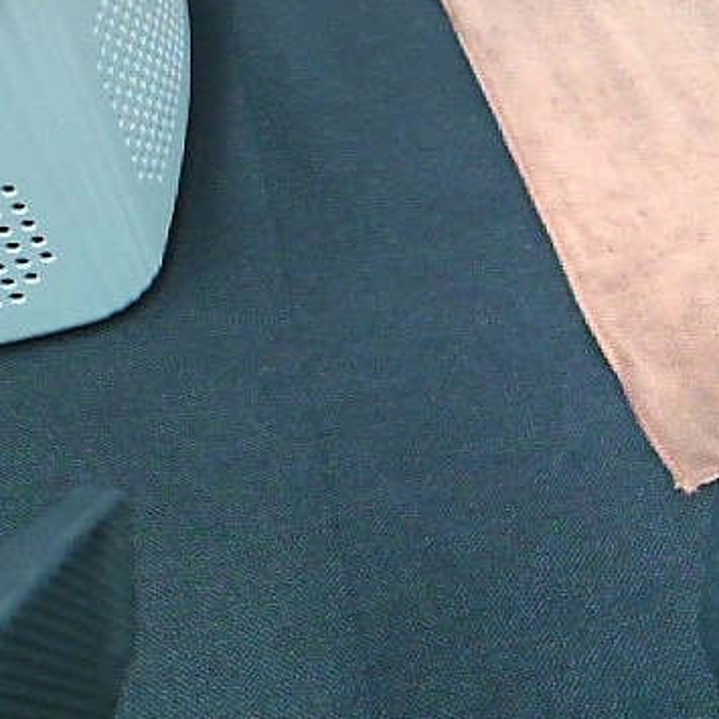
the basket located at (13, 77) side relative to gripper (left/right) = left
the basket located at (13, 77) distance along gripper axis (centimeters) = 25.6
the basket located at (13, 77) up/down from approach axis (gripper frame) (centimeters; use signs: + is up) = +1.9
